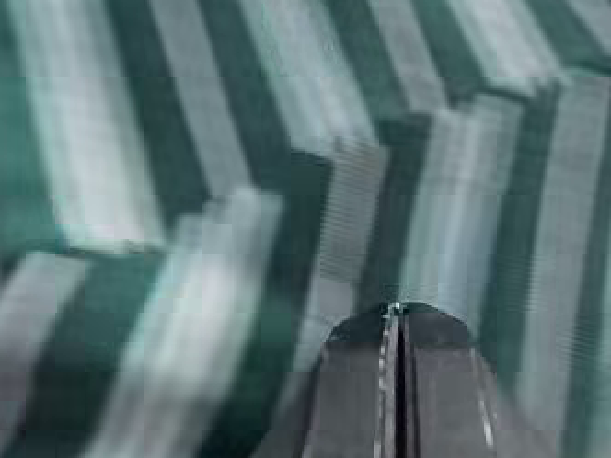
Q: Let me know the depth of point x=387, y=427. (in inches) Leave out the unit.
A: 2.4
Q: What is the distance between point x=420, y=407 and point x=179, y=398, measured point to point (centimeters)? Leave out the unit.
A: 5.3
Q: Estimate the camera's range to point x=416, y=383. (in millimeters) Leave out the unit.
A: 65
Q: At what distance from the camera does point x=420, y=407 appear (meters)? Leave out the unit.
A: 0.062
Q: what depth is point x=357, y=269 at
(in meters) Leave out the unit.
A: 0.111
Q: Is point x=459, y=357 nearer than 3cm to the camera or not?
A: No.
